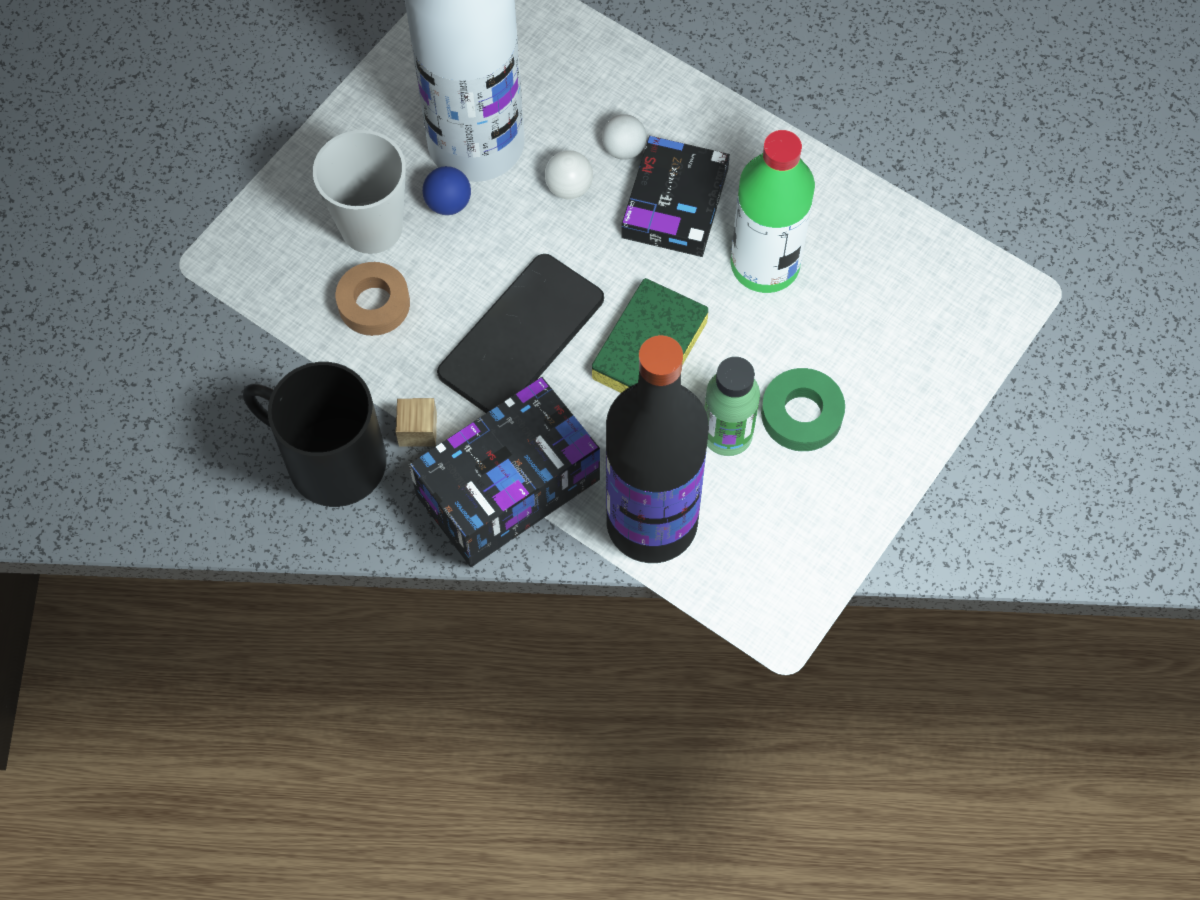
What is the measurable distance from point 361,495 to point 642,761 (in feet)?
2.353

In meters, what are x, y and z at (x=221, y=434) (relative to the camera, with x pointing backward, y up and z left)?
(-1.611, 0.013, 0.319)

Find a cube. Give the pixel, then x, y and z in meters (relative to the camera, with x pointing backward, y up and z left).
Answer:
[416, 422], at (-1.580, 0.023, 0.152)

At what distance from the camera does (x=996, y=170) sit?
1714mm

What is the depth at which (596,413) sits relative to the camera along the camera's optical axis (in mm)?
1617

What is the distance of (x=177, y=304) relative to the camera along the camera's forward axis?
1662 millimetres

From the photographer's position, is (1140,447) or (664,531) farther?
(1140,447)

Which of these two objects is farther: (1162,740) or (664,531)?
(1162,740)

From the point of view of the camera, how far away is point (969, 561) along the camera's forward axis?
156.2 cm

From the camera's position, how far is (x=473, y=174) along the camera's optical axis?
170.0 centimetres

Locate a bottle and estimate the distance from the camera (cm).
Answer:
(772,215), 154.6 cm

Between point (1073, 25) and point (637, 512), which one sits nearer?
point (637, 512)

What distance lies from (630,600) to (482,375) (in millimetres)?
688

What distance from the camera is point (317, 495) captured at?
5.135 feet

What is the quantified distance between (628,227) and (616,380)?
14.9 cm

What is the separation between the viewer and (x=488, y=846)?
213.6cm

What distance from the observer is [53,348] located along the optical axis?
1645 mm

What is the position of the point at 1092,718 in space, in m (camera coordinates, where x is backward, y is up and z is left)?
(-2.192, -0.308, -0.564)

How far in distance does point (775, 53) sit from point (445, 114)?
0.337 meters
